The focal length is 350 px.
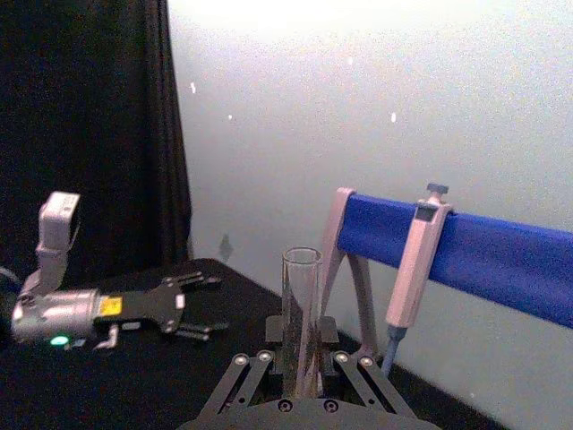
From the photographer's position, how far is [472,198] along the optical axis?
0.416 meters

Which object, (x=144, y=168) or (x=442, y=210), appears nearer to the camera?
(x=442, y=210)

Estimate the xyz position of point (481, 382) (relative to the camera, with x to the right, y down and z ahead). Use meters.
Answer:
(0.245, 0.209, 0.434)

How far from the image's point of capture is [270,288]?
2.543 ft

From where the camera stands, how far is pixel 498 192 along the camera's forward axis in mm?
393

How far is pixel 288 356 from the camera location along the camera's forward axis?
14.0cm

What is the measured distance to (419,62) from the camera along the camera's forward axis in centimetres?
44.0

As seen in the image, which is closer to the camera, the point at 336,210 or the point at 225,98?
the point at 336,210

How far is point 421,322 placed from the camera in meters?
0.489

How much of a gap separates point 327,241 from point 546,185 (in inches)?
9.28

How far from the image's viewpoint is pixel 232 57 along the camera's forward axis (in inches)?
29.82

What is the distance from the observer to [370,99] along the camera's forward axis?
0.506 metres

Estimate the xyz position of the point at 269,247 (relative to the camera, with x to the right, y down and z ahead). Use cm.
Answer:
(-3.1, 6.9, 75.5)

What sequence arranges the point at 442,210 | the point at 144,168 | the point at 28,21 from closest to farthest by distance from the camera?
the point at 442,210, the point at 28,21, the point at 144,168

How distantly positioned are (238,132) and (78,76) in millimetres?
427

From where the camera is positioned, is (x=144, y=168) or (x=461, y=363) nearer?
(x=461, y=363)

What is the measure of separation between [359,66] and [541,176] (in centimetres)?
27.9

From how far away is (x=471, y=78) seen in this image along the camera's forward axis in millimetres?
396

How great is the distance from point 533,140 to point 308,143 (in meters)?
0.338

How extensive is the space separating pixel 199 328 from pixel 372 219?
23.3 centimetres

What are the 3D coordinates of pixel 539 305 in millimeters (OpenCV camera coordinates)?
(192, 68, 263)

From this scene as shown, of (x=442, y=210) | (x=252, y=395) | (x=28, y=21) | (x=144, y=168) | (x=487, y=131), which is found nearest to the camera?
(x=252, y=395)

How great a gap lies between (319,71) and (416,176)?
0.242 meters
